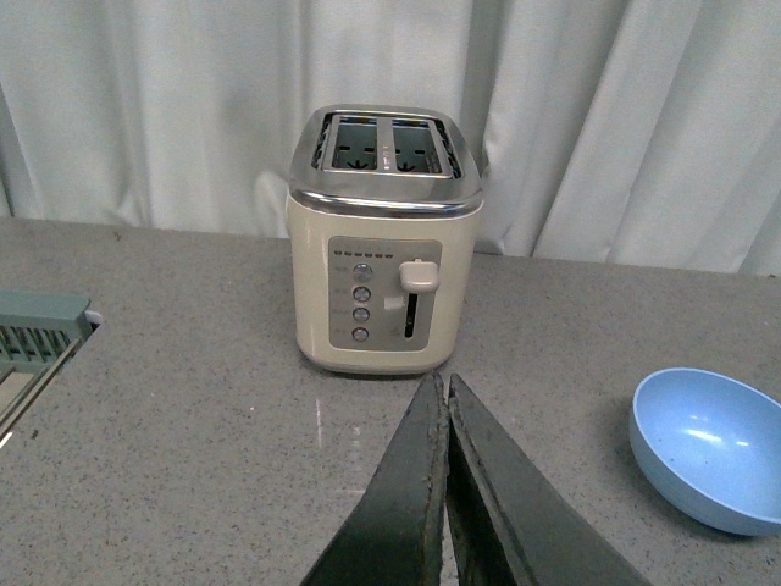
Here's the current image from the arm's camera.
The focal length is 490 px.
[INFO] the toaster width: 14 centimetres
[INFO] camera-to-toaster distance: 35 centimetres
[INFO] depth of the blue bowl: 41 centimetres
